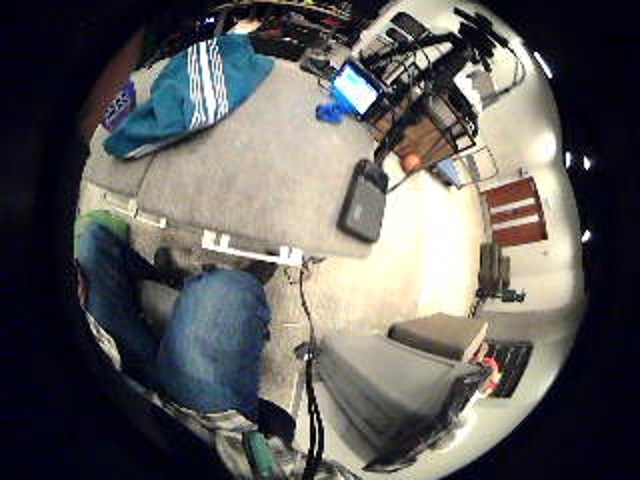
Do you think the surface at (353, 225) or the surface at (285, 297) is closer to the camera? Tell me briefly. It's the surface at (353, 225).
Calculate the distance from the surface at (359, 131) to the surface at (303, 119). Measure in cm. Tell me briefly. roughly 13.2 cm
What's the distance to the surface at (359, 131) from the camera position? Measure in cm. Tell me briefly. Roughly 29.8 cm.
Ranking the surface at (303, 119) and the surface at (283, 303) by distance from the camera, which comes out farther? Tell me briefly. The surface at (283, 303).
